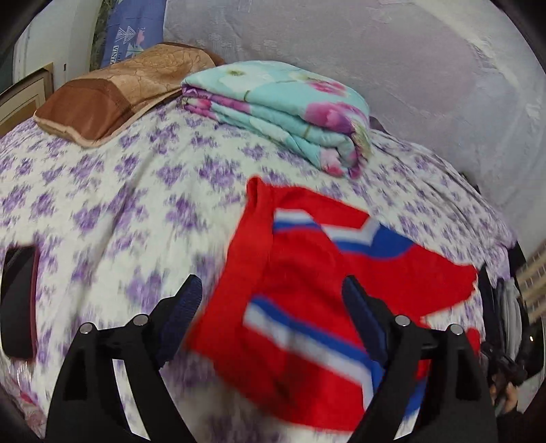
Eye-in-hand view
Is the folded floral quilt at (280, 112) nearer to the camera than the surface at (247, 402), or the other way round? Answer in a sentence. The surface at (247, 402) sits closer.
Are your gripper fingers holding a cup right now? No, my gripper isn't holding a cup.
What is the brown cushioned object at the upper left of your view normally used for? Resting your head on
What is the distance between the camera and the surface at (196, 366)? Round it. Tell me briefly. 6 inches or so.
What's the z-distance of the floral bedspread at (113, 204) from the camera? Round it. Tell me briefly. Approximately 8 inches.
what depth is the brown pillow at (113, 99) at
Round it. Tell me briefly. Close to 10 inches.
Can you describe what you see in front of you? A red garment with blue and white stripes is spread out on a bed with a purple and white floral sheet, with a folded teal and pink patterned cloth and a brown pillow behind it.
